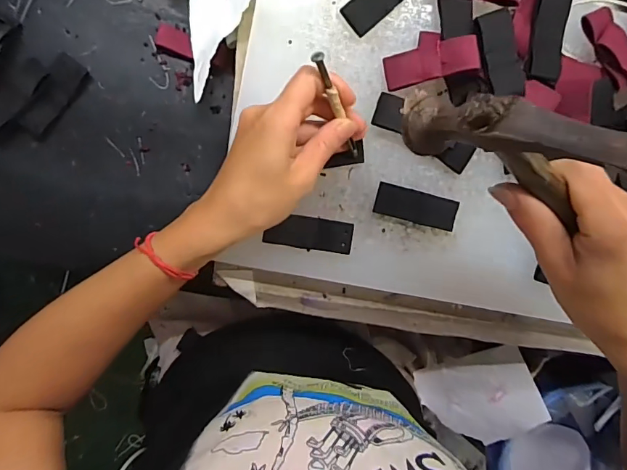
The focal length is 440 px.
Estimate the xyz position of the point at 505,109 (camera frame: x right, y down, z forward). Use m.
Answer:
(0.090, -0.058, 0.208)

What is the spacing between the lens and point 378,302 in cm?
38.4

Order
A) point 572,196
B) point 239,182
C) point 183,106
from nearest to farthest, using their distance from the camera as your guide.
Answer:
1. point 572,196
2. point 239,182
3. point 183,106

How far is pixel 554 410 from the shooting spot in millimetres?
740

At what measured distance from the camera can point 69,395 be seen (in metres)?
0.300

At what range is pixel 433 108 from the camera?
10.36 inches

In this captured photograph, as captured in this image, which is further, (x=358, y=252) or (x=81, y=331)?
(x=358, y=252)

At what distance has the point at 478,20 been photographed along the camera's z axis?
32.4 centimetres

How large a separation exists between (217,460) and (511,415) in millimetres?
349

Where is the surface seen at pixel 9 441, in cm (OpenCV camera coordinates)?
(-18.7, 12.7, 27.2)

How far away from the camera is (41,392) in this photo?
0.285 metres

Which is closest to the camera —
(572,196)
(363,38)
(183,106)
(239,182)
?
(572,196)

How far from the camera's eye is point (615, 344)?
0.252 m

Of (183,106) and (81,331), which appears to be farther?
(183,106)

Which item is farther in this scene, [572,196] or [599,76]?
[599,76]

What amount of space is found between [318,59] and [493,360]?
1.245 ft

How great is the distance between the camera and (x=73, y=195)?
1.192 feet

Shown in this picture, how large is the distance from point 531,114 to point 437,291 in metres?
0.203

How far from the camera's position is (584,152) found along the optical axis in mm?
183

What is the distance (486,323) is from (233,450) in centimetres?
25.0

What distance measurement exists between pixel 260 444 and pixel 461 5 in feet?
1.106

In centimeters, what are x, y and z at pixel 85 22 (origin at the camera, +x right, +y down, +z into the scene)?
(-18.1, -16.9, 35.3)

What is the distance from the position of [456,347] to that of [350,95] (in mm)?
364
